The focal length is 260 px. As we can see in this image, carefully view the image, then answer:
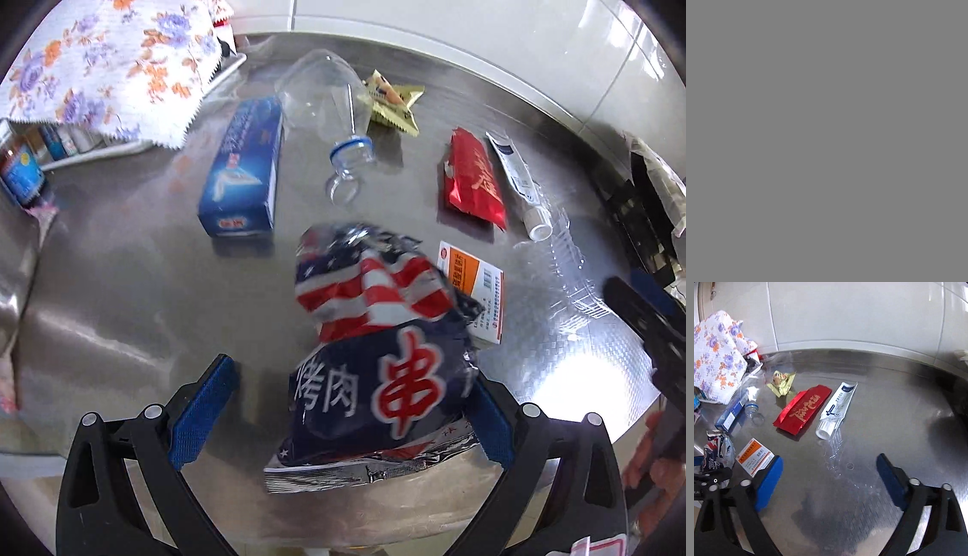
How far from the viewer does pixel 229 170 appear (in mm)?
133

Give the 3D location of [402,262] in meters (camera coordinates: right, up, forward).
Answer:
(0.021, 0.006, 0.091)

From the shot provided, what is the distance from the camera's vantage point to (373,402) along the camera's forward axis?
0.229 ft

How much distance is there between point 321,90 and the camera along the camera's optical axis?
0.477ft

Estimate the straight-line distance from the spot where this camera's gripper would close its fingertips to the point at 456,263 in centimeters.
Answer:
7.9

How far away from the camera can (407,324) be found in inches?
3.04

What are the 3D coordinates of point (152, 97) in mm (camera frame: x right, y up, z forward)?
(-166, 161, 143)

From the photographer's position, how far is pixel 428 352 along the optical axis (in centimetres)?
7.2

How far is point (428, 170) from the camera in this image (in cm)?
20.2

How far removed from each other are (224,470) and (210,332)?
0.234 ft

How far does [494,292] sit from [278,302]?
122 millimetres

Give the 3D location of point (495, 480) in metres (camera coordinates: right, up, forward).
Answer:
(0.091, -0.119, 0.101)

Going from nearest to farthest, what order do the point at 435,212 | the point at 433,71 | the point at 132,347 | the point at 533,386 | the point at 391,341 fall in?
the point at 391,341 → the point at 132,347 → the point at 533,386 → the point at 435,212 → the point at 433,71

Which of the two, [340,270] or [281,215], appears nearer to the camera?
[340,270]

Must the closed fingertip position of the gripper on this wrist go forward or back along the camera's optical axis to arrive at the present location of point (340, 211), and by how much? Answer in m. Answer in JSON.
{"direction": "forward", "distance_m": 0.035}

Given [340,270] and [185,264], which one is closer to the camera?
[340,270]

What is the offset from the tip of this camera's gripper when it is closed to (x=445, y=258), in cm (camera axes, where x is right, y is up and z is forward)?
(5.8, 4.7, 0.7)

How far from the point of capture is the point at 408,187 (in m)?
0.19

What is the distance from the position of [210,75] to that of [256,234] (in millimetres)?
213

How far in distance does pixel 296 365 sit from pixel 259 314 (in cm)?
3.2

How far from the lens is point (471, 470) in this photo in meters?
0.10

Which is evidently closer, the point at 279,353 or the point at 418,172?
the point at 279,353

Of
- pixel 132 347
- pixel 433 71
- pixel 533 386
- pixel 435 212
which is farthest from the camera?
pixel 433 71

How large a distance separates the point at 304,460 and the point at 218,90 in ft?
1.17

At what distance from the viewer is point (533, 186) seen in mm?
209

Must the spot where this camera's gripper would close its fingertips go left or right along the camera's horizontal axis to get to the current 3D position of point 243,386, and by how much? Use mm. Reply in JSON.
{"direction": "left", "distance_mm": 46}

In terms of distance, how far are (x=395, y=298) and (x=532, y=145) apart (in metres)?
0.42
